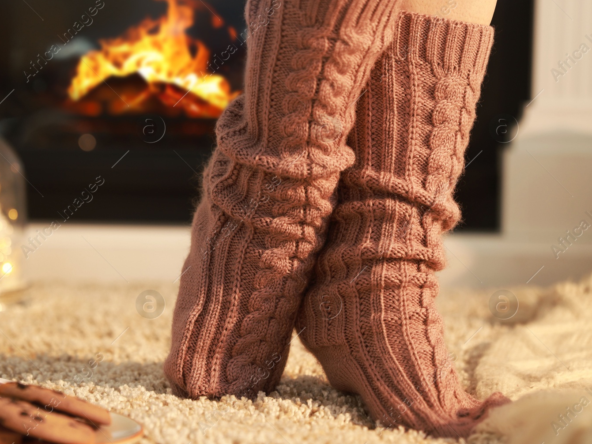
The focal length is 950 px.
Question: What's the minimum gripper opening that fits around the knitted sock at (x=402, y=231)? In centimetres, please.
Answer: 10

Question: Which would the camera see as farther away: the knitted sock at (x=402, y=231) or the chocolate chip cookie at (x=35, y=420)?
Answer: knitted sock

